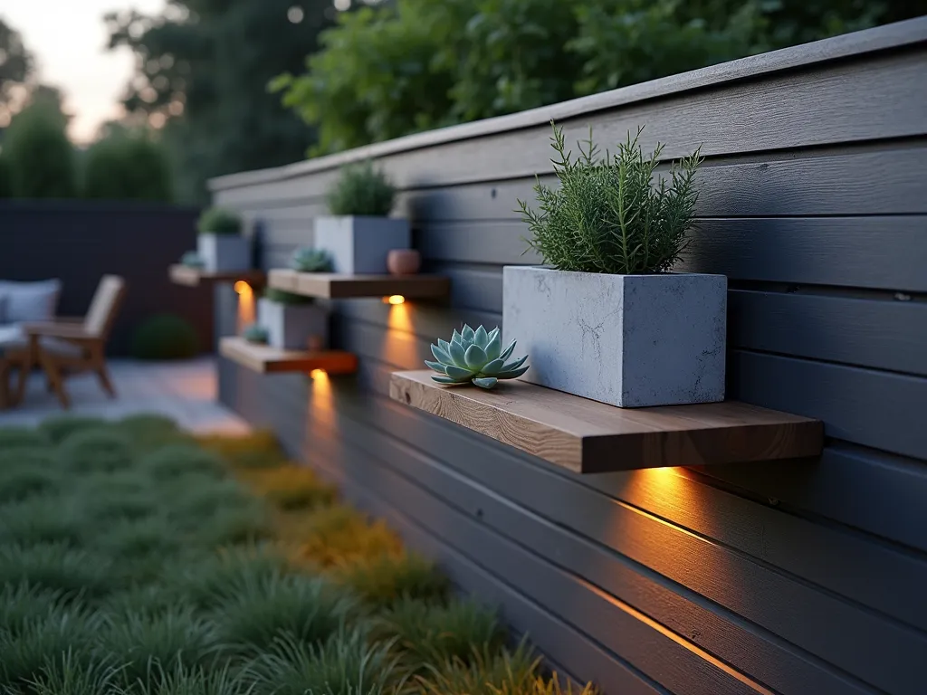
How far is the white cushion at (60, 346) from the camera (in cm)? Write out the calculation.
Edges: (39, 339), (82, 354)
Real size: about 34.2 cm
Size in pixels = sqrt((82 - 39)^2 + (354 - 339)^2) = 46 px
Focal length: about 1060 px
Distance = focal length * real size / size in pixels = 1060 * 34.2 / 46 = 788.1 cm
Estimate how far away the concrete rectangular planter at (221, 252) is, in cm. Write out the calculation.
Edges: (197, 251), (251, 251)
Real size: about 32.0 cm
Size in pixels = 251 - 197 = 54 px
Distance = focal length * real size / size in pixels = 1060 * 32.0 / 54 = 628.1 cm
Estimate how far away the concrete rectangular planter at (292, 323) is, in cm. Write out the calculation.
Edges: (257, 321), (328, 329)
Real size: about 32.7 cm
Size in pixels = sqrt((328 - 257)^2 + (329 - 321)^2) = 71 px
Distance = focal length * real size / size in pixels = 1060 * 32.7 / 71 = 488.2 cm
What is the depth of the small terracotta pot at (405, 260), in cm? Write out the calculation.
Edges: (386, 262), (421, 262)
Real size: about 12.0 cm
Size in pixels = 421 - 386 = 35 px
Distance = focal length * real size / size in pixels = 1060 * 12.0 / 35 = 363.4 cm
